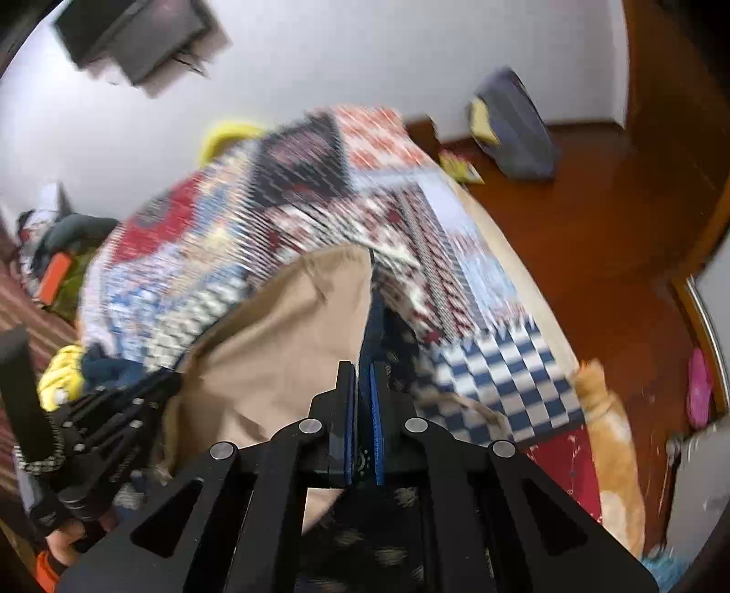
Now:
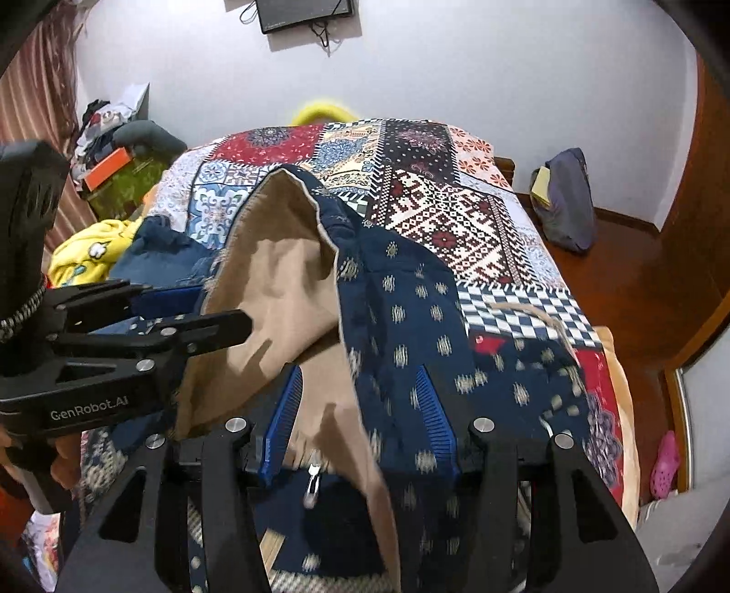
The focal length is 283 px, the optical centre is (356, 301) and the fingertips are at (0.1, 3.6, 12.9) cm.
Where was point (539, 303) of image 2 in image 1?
[483, 366]
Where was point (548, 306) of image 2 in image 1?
[496, 368]
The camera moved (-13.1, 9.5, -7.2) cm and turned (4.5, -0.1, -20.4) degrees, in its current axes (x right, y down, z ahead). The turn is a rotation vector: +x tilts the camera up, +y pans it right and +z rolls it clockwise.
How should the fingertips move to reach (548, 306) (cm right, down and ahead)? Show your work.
In image 1: (496, 368)
Lens distortion: too large to triangulate
Depth by eye ≈ 25.8 cm
Right of the camera ≈ 21.1 cm
Down from the camera ≈ 0.6 cm
Offset = (right, down, depth) - fingertips = (21.1, 0.6, 25.8) - (0.1, 3.6, 12.9) = (21.0, -3.0, 12.9) cm
Between the fingers? no
